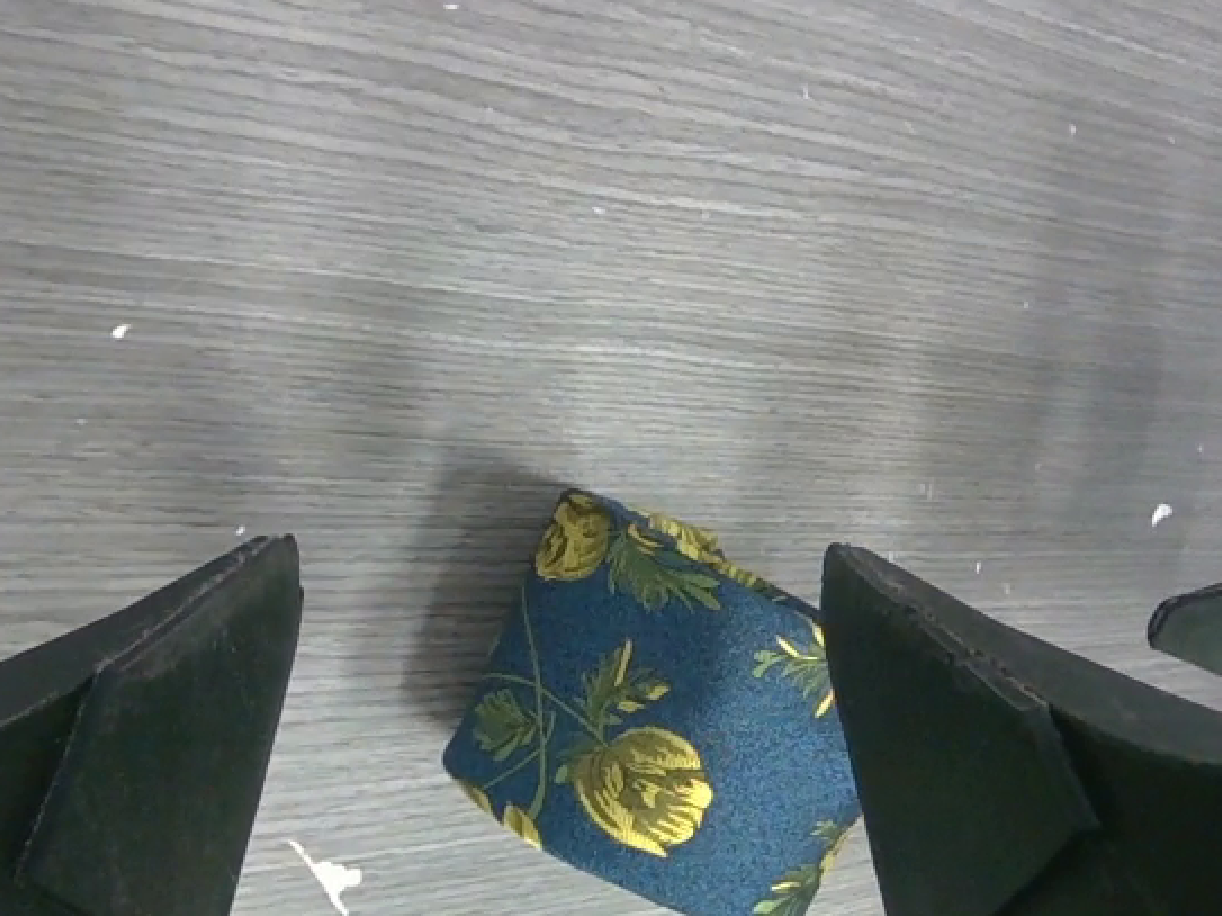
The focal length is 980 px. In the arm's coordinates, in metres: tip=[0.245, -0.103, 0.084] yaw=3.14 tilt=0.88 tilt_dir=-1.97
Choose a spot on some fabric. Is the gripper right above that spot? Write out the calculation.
Fabric: pixel (649, 741)
Going straight down, the gripper lands at: (422, 506)
Gap right in the image ~ 0.025 m
Gap up in the image ~ -0.037 m
Image right, in the arm's axes = (cos(yaw), sin(yaw)) = (cos(3.14), sin(3.14)) = (-1.000, 0.002)
Image up, in the arm's axes = (-sin(yaw), cos(yaw)) = (-0.002, -1.000)
Move = gap right * image right + gap up * image up = 0.025 * (-1.000, 0.002) + (-0.037) * (-0.002, -1.000) = (-0.025, 0.037) m
Goal = tip + move = (0.245, -0.103) + (-0.025, 0.037) = (0.220, -0.066) m
Length of the move = sqrt((-0.025)**2 + 0.037**2) = 0.045 m
Lined up (within 0.02 m)? 0.045 >= 0.02, so no
